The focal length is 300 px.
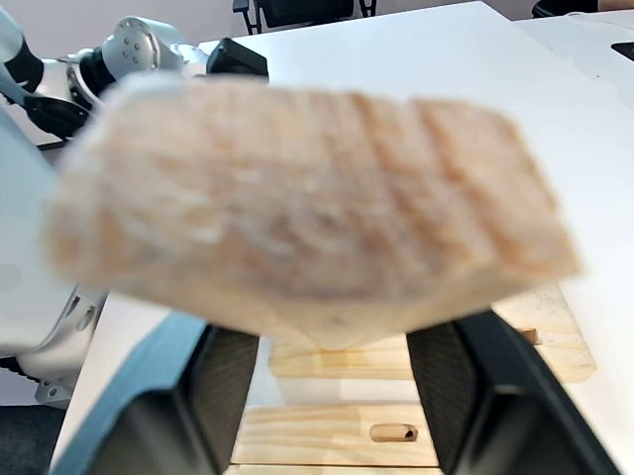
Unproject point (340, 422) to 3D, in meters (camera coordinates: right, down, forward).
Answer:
(0.013, 0.120, 0.210)

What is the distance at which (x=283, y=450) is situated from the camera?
203mm

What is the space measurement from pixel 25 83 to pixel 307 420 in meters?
0.447

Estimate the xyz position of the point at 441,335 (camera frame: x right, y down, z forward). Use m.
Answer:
(0.028, 0.020, 0.069)

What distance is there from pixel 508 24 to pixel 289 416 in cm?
82.9

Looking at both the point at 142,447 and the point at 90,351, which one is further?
the point at 90,351

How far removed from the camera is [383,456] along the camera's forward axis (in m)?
0.193

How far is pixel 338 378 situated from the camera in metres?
0.243

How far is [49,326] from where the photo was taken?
0.882 ft

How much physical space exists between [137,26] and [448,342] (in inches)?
15.44

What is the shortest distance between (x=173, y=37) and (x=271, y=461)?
1.292 feet

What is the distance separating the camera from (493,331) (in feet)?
0.206

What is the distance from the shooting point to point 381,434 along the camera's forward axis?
20.1cm

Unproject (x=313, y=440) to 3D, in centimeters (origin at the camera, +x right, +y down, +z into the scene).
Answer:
(-0.5, 12.9, 20.5)

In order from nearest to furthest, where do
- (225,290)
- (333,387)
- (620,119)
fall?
(225,290), (333,387), (620,119)

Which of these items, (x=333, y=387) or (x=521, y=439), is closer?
(x=521, y=439)

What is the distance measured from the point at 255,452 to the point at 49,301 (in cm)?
22.8

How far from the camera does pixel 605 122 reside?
0.406 metres

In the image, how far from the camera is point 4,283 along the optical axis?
9.32 inches

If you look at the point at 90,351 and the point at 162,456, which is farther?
the point at 90,351

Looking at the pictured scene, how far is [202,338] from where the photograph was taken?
0.063 m

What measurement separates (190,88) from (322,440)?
216 millimetres

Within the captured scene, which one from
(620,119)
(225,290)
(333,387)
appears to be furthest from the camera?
(620,119)
